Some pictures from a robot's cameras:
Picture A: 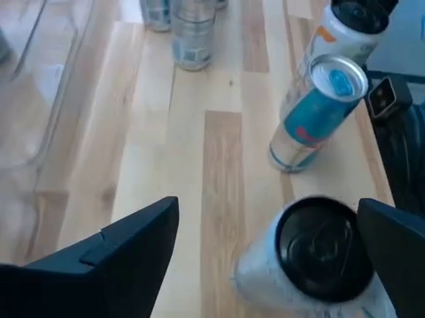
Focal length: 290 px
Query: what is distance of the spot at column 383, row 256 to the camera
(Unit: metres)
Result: 0.084 m.
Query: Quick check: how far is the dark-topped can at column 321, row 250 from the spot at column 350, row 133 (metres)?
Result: 0.284 m.
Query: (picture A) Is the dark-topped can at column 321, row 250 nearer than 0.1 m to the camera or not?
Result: Nope.
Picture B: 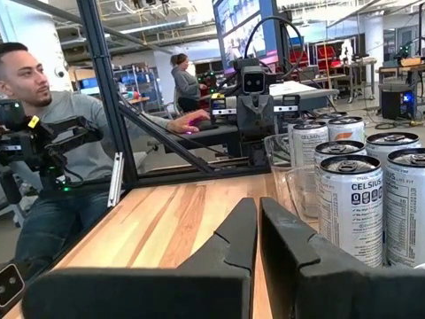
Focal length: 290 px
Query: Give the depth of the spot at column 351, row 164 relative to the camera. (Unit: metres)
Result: 0.264 m.
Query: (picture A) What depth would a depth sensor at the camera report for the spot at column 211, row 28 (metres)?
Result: 0.350 m.
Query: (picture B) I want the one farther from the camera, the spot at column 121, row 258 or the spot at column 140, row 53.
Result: The spot at column 140, row 53.
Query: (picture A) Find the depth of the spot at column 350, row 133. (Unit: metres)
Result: 0.372 m.
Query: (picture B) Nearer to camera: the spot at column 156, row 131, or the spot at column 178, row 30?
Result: The spot at column 156, row 131.
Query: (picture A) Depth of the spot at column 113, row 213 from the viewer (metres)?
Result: 0.297 m.
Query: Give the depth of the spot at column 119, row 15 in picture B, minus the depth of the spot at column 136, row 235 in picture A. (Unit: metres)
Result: 4.489 m.
